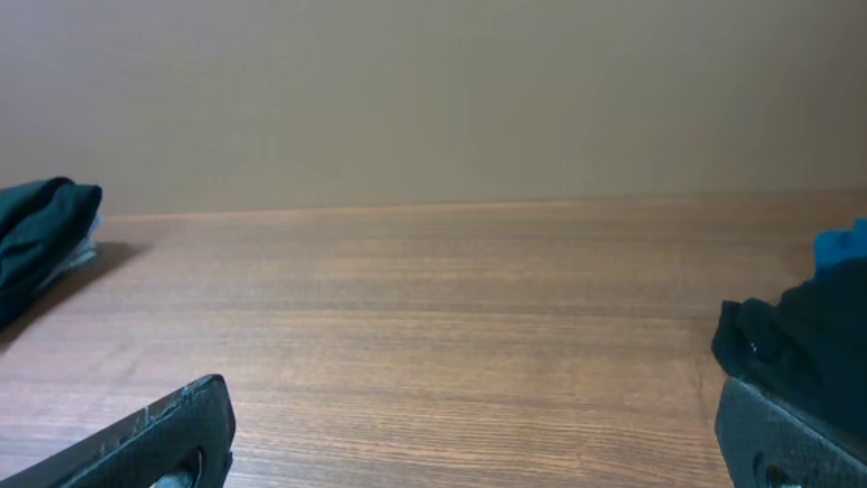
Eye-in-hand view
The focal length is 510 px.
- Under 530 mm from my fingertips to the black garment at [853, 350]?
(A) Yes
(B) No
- A
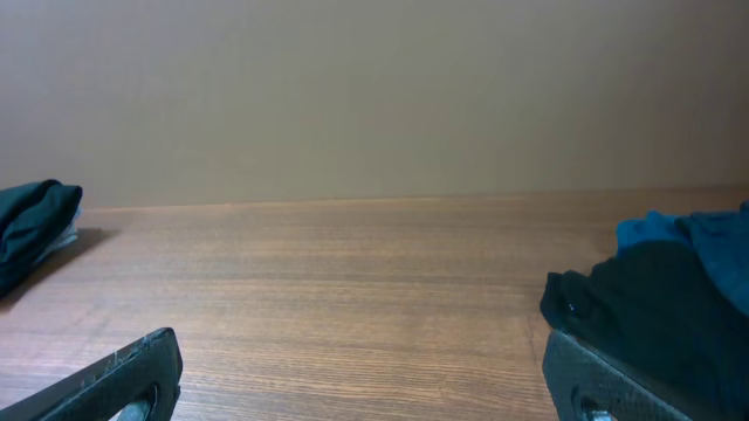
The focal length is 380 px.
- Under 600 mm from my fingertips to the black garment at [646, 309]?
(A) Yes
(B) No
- A
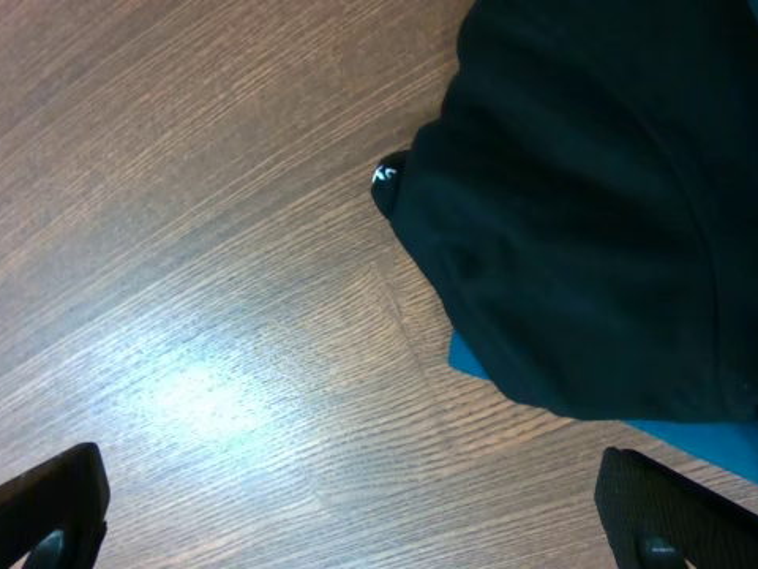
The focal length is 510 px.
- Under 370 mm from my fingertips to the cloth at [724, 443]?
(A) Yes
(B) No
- A
